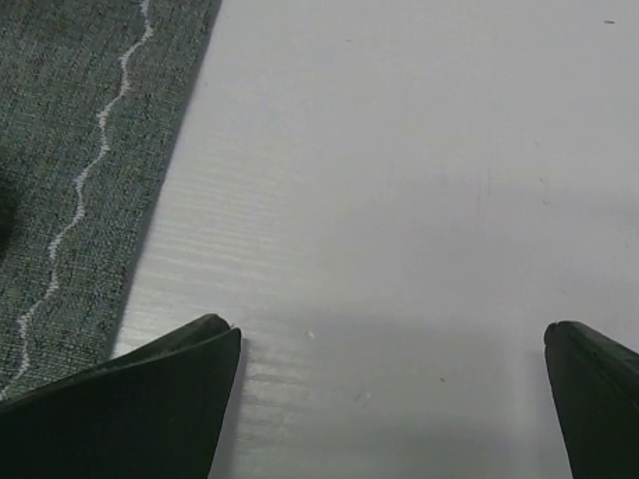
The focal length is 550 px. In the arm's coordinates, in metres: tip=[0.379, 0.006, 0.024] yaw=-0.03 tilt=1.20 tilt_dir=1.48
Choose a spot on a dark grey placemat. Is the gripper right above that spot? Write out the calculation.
Dark grey placemat: pixel (75, 81)
Spot straight below the gripper: (381, 343)
Gap right in the image ≈ -0.099 m
Gap up in the image ≈ 0.079 m
Image right, in the arm's axes = (cos(yaw), sin(yaw)) = (cos(-0.03), sin(-0.03)) = (1.000, -0.030)
Image up, in the arm's axes = (-sin(yaw), cos(yaw)) = (0.030, 1.000)
Move = gap right × image right + gap up × image up = -0.099 × (1.000, -0.030) + 0.079 × (0.030, 1.000) = (-0.097, 0.082) m
New position = tip + move = (0.379, 0.006) + (-0.097, 0.082) = (0.282, 0.088) m
Distance to move = √((-0.097)² + 0.082²) = 0.127 m
Lined up (within 0.02 m)? 0.127 ≥ 0.02, so no
